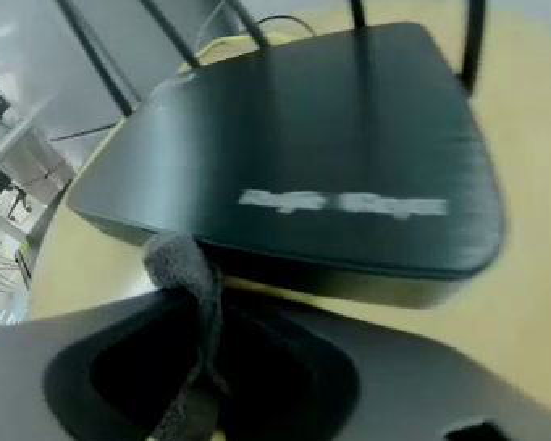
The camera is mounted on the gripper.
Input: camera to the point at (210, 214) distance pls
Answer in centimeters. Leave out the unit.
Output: 10.1
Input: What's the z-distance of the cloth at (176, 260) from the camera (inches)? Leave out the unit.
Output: 3.9
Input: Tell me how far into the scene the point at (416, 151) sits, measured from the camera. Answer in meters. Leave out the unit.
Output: 0.090
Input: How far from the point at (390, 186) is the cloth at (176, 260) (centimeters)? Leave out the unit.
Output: 8.7
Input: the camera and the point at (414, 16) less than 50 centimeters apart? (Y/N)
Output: Y
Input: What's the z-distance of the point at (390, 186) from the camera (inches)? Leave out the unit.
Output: 3.4
